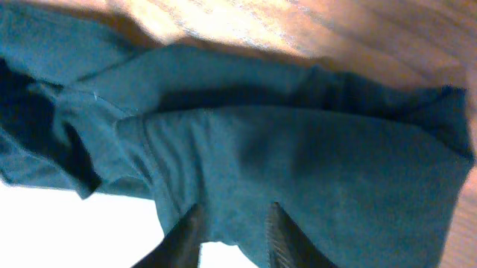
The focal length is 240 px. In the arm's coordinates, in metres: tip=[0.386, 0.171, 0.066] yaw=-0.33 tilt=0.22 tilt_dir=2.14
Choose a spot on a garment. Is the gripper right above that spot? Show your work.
Garment: pixel (182, 126)
Spot straight below the gripper: (250, 170)
Gap right in the image ≈ -0.041 m
Gap up in the image ≈ 0.023 m
Image right, in the arm's axes = (cos(yaw), sin(yaw)) = (cos(-0.33), sin(-0.33)) = (0.946, -0.324)
Image up, in the arm's axes = (-sin(yaw), cos(yaw)) = (0.324, 0.946)
Move = gap right * image right + gap up * image up = -0.041 * (0.946, -0.324) + 0.023 * (0.324, 0.946) = (-0.031, 0.035) m
New position = tip + move = (0.386, 0.171) + (-0.031, 0.035) = (0.355, 0.206) m
Length of the move = sqrt((-0.031)^2 + 0.035^2) = 0.047 m
Lined up (within 0.02 m)? 0.047 >= 0.02, so no
